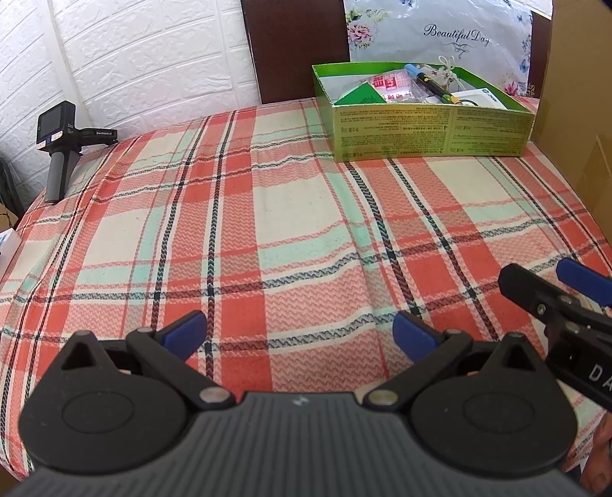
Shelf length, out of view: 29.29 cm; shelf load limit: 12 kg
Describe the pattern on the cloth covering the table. It has a plaid pattern of red, cream and pale green with dark stripes.
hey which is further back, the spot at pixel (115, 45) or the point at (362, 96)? Of the spot at pixel (115, 45) and the point at (362, 96), the camera is farther from the spot at pixel (115, 45).
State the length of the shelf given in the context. 29.29 cm
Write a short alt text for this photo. A black gripper reaches over a table with a plaid cloth, with an open box of small items at the back.
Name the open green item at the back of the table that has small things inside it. An open box
